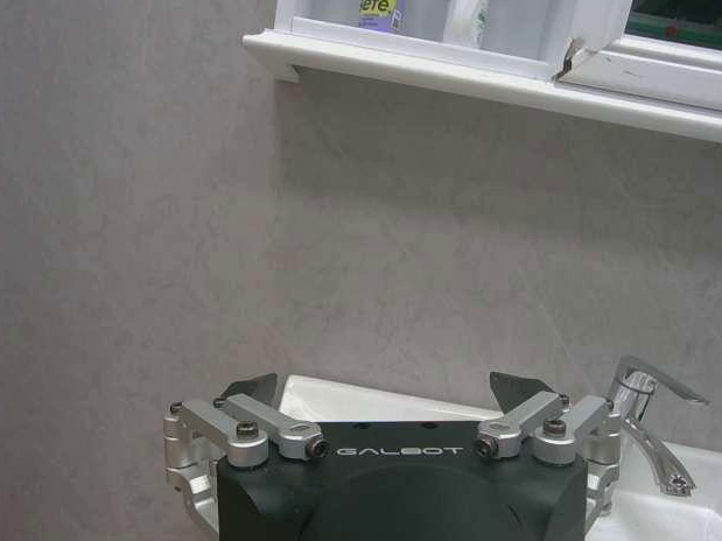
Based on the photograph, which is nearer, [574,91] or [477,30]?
[574,91]

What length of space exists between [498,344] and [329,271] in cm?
23.9

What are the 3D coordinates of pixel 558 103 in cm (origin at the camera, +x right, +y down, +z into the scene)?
(18.7, -15.9, 43.3)

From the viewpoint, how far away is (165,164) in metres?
0.574

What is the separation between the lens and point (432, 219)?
568 mm

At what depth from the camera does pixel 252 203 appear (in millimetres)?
576

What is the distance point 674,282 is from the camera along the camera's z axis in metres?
0.567

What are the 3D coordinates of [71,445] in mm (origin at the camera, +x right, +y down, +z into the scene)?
(-419, 254, 654)

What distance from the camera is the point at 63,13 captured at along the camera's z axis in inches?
21.63

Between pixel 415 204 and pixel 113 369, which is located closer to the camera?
pixel 415 204

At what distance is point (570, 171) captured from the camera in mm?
549

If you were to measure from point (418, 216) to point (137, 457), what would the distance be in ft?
1.723

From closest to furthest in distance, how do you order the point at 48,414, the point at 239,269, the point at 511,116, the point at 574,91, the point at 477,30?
the point at 574,91
the point at 477,30
the point at 511,116
the point at 239,269
the point at 48,414

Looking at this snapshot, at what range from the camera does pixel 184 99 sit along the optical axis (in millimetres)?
560

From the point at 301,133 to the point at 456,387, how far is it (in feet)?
1.253

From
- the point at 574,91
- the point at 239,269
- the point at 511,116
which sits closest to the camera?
the point at 574,91

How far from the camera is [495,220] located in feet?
1.851

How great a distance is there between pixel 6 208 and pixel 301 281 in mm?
400

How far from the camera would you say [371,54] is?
431 millimetres

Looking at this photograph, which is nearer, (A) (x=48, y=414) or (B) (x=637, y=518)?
(B) (x=637, y=518)

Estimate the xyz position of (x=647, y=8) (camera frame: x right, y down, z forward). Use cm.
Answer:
(28.5, -26.0, 45.3)

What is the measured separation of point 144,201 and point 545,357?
21.84 inches

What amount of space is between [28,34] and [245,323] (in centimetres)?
44.0
